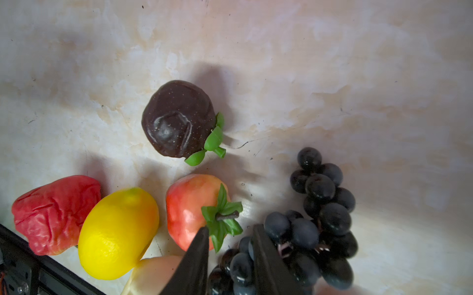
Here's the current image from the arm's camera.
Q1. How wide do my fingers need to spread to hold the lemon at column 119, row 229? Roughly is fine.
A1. 2 inches

